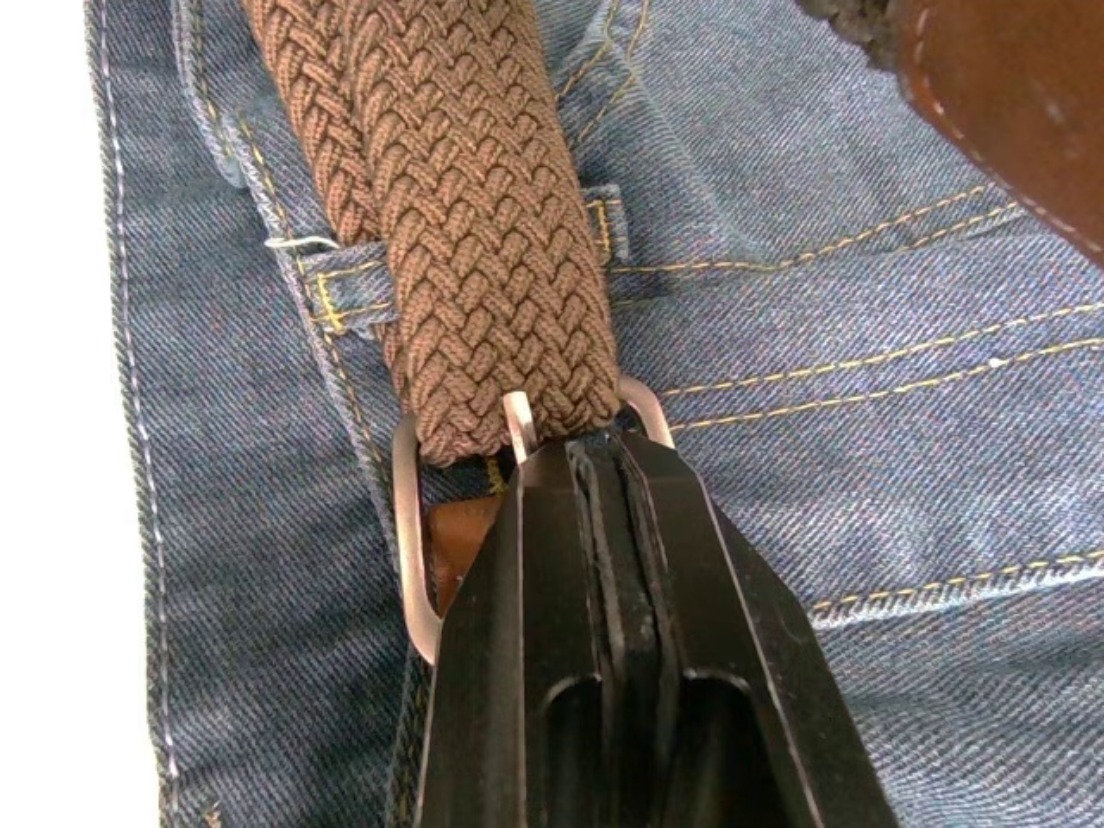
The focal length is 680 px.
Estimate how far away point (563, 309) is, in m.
0.099
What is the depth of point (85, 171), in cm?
13.3
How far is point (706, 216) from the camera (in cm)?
12.7
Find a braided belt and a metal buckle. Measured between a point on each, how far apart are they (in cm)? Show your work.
Braided belt: at (420, 102), depth ≈ 9.8 cm
Metal buckle: at (423, 621), depth ≈ 8.7 cm
Gap across the image ≈ 7.2 cm
Depth gap = 9.8 - 8.7 = 1.1 cm
Distance = sqrt(gap across the image^2 + depth gap^2) = sqrt(7.2^2 + 1.1^2) = 7.3 cm
